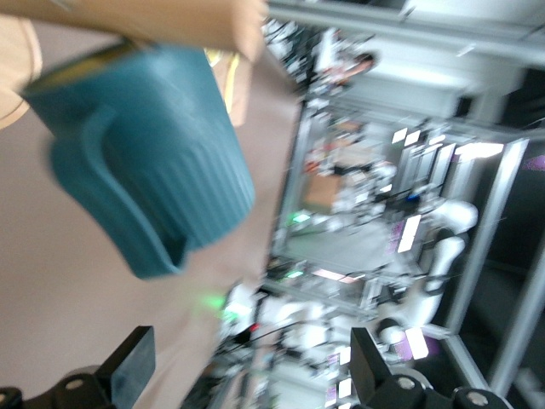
[request] Which direction and how far sideways to align the fingertips with the cup @ 145,161? Measure in centimeters.
[reply] left by 4.0cm
[request] in gripper frame, up/down to the cup @ 145,161? Measure in centimeters.
[reply] up by 8.3cm
[request] What is the distance between the camera and the cup @ 145,161? Measure in centimeters.
[reply] approx. 12.8cm
